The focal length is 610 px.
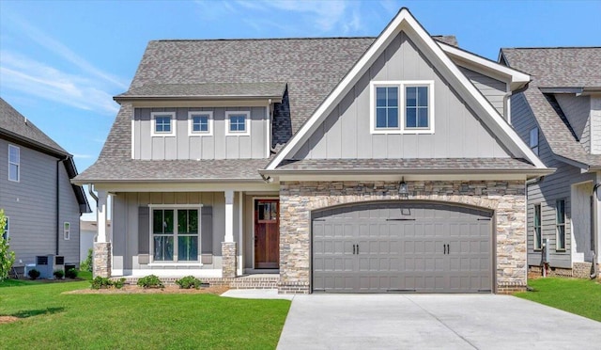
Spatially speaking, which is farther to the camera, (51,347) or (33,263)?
(33,263)

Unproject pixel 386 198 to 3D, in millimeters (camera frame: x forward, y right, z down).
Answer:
(14852, 2082, 557)

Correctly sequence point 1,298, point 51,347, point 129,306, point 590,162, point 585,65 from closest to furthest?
point 51,347, point 129,306, point 1,298, point 590,162, point 585,65

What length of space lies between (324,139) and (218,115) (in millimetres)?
4347

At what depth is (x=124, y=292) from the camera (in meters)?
15.3

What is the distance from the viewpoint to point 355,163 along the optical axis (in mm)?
14797

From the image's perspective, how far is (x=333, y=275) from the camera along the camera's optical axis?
1505 centimetres

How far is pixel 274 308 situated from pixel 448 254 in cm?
510

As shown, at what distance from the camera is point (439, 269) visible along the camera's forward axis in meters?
14.9

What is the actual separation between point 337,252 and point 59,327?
7.24 metres

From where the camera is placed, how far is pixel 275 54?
867 inches

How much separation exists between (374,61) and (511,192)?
4.57 metres

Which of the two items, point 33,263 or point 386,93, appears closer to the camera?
point 386,93

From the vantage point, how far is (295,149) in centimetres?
1490

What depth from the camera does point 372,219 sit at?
1502cm

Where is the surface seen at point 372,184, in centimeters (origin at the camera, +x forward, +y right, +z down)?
(1486, 174, 24)

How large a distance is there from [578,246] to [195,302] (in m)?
12.1

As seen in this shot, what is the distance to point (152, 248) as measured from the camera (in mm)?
18062

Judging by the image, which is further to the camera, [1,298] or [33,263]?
[33,263]

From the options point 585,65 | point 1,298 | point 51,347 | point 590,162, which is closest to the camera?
point 51,347

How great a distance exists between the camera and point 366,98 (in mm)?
15047

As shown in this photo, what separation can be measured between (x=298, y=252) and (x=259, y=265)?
3.68 metres

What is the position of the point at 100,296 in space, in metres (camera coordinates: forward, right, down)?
(14.22, -4.65, 2.82)
